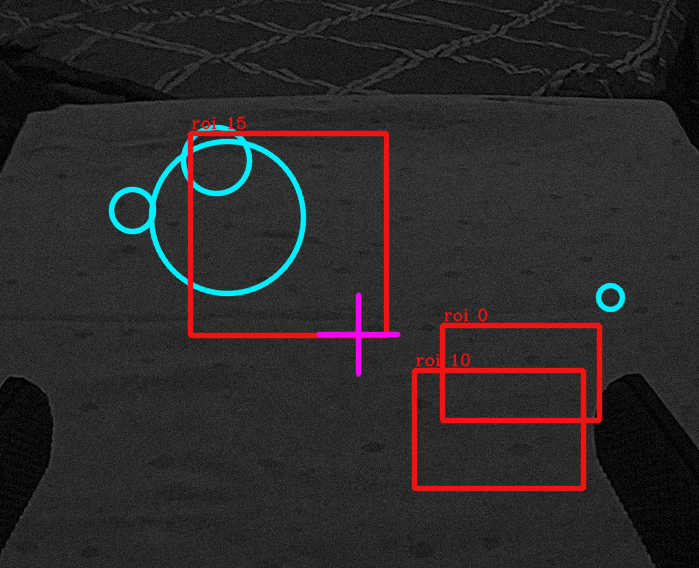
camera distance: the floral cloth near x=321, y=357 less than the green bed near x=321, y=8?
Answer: yes
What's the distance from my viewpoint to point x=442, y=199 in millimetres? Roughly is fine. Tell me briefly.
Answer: Roughly 500 millimetres.
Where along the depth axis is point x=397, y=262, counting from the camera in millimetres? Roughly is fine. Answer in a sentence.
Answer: I'd estimate 433 millimetres.
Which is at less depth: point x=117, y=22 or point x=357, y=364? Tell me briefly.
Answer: Point x=357, y=364, by the look of it.
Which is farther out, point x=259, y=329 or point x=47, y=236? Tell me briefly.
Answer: Point x=47, y=236.
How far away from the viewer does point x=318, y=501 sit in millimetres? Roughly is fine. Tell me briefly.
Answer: Around 283 millimetres.
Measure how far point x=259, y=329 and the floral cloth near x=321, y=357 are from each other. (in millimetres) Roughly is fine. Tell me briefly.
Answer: 41 millimetres
